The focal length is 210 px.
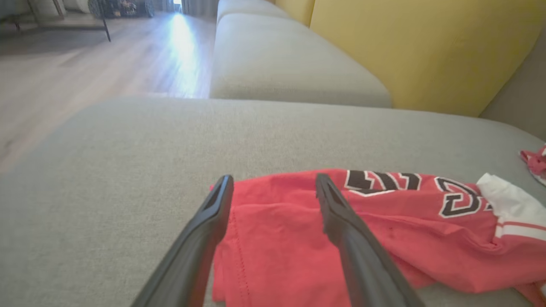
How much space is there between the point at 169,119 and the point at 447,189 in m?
0.369

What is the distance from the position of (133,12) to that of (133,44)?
1200mm

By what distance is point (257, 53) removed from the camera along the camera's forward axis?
0.671 m

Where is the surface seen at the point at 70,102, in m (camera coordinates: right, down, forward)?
(-0.983, -0.293, 0.964)

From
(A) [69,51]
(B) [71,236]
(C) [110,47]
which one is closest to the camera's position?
(B) [71,236]

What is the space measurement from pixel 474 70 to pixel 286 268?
2.547ft

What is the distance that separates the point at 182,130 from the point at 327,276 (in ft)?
0.857

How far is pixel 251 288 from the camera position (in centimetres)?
14.7

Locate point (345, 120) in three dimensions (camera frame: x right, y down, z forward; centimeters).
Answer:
(13.1, -7.8, 37.9)

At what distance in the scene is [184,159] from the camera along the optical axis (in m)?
0.254

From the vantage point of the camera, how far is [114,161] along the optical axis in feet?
0.792

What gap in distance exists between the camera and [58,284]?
5.79 inches

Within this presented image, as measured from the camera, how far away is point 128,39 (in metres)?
1.757

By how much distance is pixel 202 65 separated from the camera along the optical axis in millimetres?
1523

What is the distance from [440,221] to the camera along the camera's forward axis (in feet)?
0.642

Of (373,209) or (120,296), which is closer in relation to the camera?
(120,296)

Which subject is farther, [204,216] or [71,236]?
[71,236]
